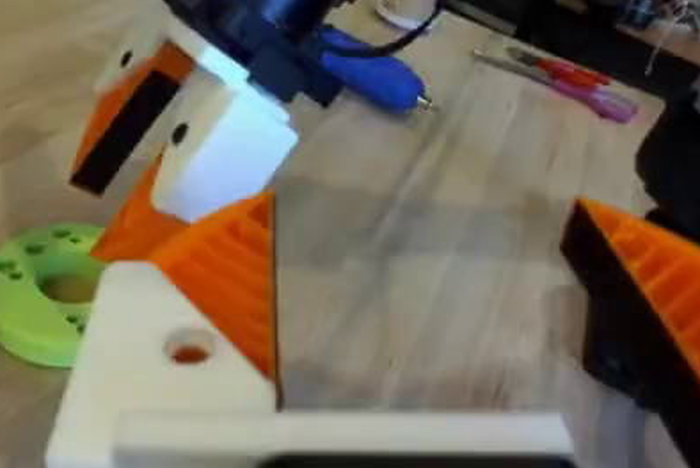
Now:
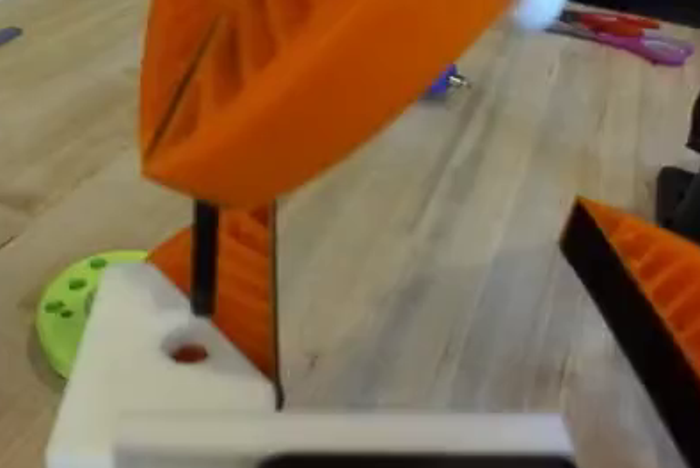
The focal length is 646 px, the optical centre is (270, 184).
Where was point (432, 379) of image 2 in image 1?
[375, 386]
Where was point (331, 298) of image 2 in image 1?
[283, 293]
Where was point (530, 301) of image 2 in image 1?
[473, 322]
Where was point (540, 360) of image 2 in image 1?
[478, 379]
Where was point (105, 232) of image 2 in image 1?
[59, 195]
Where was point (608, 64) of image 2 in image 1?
[561, 110]
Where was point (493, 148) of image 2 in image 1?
[450, 171]
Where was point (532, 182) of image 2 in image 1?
[483, 209]
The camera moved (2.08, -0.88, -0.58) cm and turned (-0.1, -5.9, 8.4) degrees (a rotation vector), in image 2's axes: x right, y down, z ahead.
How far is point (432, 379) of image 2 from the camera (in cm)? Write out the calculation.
Same point in image 1: (375, 386)
Lens distortion: small
Corrected for the turn = (375, 386) rotated by (0.1, 5.9, -8.4) degrees = (474, 367)
Shift in x = 474 − 432 = 42 px
Pixels from centre = 474 − 270 = 204 px
Depth = (focal length × move right − pixels from centre × move ahead) ÷ shift = (646 × 2.08 − 204 × (-0.58)) ÷ 42 = (1343.68 − (-118.32)) ÷ 42 = 1462 ÷ 42 = 34.8 cm
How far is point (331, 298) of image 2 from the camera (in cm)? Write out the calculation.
Same point in image 1: (283, 293)
Lens distortion: small
Corrected for the turn = (283, 293) rotated by (0.1, 5.9, -8.4) degrees = (366, 285)
Shift in x = 366 − 331 = 35 px
Pixels from centre = 366 − 270 = 96 px
Depth = (focal length × move right − pixels from centre × move ahead) ÷ shift = (646 × 2.08 − 96 × (-0.58)) ÷ 35 = (1343.68 − (-55.68)) ÷ 35 = 1399.36 ÷ 35 = 40.0 cm
